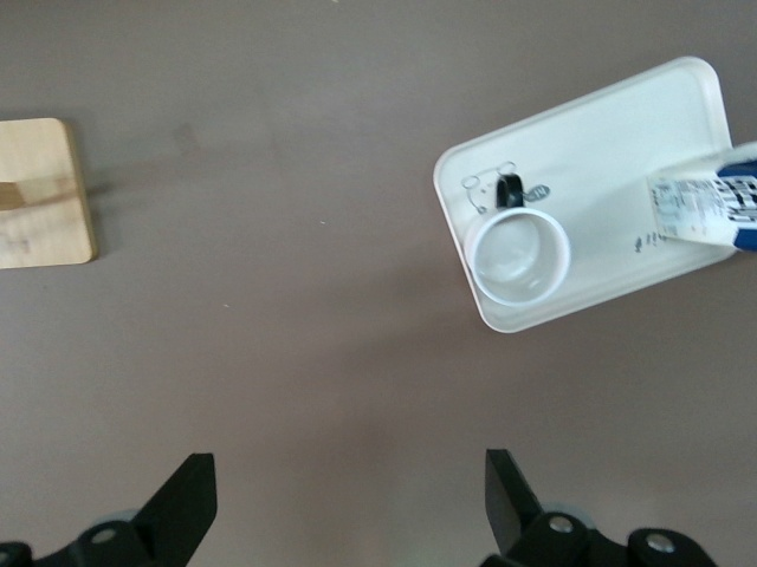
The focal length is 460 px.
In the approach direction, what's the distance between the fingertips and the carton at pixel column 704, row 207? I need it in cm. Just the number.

28.2

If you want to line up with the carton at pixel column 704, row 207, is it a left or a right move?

right

